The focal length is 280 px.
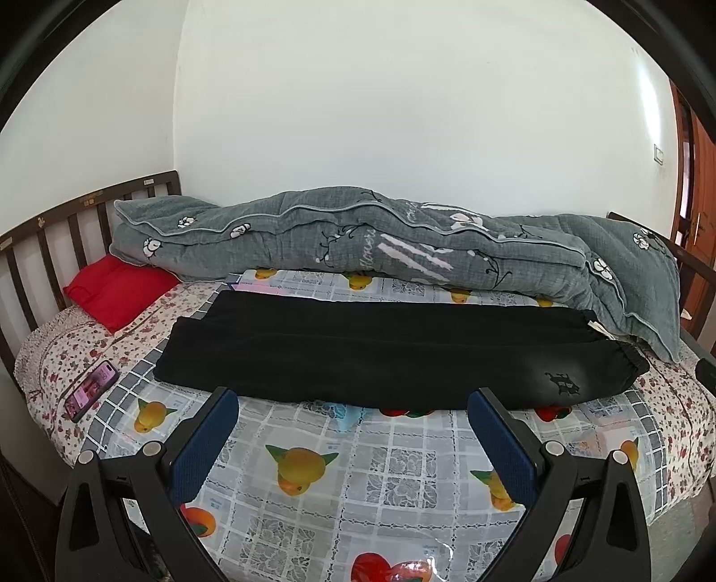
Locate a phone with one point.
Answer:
(92, 384)

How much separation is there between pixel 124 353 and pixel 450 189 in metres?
1.041

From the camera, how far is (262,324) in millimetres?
520

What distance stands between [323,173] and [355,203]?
0.315m

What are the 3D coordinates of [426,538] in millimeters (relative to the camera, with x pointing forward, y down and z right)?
(205, 234, 75)

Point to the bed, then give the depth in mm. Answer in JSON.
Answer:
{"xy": [403, 466], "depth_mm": 283}

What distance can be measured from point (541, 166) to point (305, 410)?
1.055 meters

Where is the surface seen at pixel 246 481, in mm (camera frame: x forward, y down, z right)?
(255, 196, -123)

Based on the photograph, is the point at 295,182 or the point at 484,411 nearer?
the point at 484,411

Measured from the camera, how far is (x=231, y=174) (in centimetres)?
91.9

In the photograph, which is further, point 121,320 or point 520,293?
point 520,293

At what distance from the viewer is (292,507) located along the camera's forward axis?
0.237 metres

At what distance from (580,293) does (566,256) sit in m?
0.117

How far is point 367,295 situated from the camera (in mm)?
635

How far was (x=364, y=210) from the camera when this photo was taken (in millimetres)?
659

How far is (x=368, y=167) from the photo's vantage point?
84.7 cm

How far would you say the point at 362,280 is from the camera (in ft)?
2.192

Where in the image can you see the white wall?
(645,99)

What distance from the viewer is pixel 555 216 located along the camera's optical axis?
0.706m

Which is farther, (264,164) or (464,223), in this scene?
(264,164)
